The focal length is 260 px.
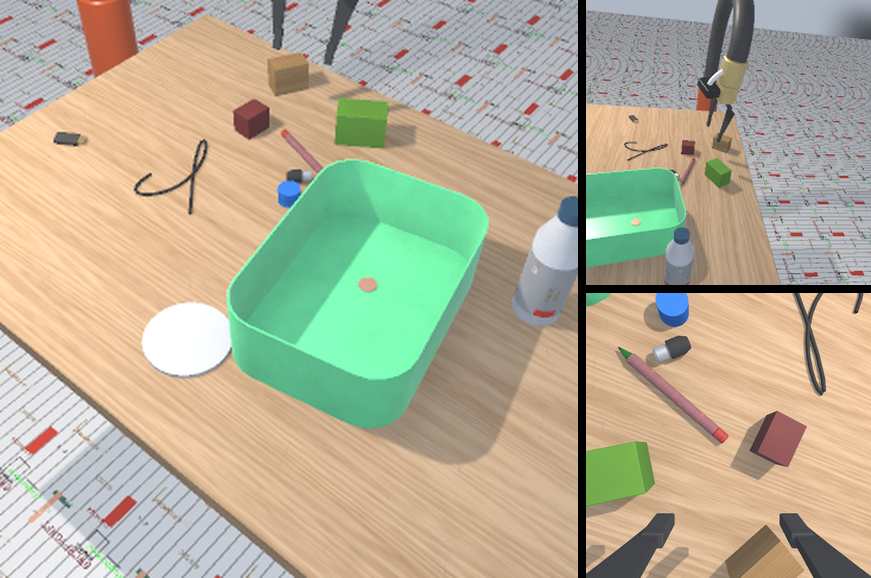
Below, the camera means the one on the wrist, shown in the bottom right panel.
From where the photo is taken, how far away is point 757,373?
0.26 m

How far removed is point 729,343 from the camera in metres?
0.26

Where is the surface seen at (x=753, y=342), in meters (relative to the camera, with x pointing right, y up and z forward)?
(0.025, 0.094, 0.260)

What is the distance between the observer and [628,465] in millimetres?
192

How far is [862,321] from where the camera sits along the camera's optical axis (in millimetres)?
276

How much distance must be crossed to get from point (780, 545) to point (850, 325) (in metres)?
0.23

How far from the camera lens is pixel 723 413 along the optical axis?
0.25 metres

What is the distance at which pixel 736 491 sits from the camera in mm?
252

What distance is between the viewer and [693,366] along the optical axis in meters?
0.25

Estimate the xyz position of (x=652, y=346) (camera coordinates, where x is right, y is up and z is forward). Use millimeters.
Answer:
(-73, 85, 246)

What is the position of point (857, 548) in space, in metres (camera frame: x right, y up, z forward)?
(0.134, -0.117, 0.267)

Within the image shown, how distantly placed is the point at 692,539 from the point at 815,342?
234 mm

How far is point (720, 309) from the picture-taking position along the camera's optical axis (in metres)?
0.26

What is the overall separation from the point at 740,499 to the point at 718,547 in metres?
0.05

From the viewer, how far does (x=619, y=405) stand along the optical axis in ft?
0.79

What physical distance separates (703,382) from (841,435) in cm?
15.2
